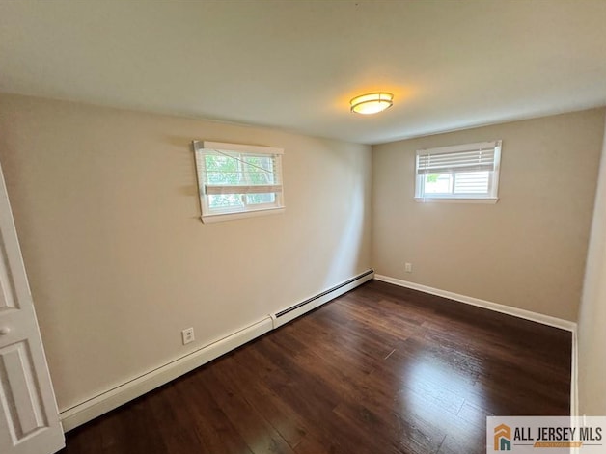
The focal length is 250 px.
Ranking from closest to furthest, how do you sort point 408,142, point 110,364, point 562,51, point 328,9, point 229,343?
point 328,9
point 562,51
point 110,364
point 229,343
point 408,142

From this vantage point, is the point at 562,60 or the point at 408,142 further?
the point at 408,142

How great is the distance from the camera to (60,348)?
1.59 m

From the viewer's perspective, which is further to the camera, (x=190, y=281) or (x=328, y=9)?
(x=190, y=281)

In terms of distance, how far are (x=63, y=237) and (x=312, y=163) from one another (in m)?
2.37

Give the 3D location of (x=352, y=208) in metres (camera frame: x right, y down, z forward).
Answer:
(0.75, -0.28, 3.70)

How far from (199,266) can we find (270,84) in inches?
62.0

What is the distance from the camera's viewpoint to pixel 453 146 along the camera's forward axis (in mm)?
3050

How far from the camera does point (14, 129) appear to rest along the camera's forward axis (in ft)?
4.52

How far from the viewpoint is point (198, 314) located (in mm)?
2206

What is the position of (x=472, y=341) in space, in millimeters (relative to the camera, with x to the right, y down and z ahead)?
(1659, 1124, 2420)

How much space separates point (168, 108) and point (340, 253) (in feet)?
8.71

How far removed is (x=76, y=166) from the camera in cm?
156

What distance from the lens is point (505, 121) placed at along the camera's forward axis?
263 cm

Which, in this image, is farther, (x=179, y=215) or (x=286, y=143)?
(x=286, y=143)

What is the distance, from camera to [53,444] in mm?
1476

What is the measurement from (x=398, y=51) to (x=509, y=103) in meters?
1.50

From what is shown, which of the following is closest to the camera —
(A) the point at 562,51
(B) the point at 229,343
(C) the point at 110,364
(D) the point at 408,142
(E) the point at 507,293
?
(A) the point at 562,51

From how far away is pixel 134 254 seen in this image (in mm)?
1824

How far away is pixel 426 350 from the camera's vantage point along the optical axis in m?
2.32

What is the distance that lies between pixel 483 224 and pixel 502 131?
1.04 m

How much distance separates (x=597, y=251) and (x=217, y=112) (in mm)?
2931

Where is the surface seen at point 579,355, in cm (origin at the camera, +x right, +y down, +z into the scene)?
(221, 102, 198)
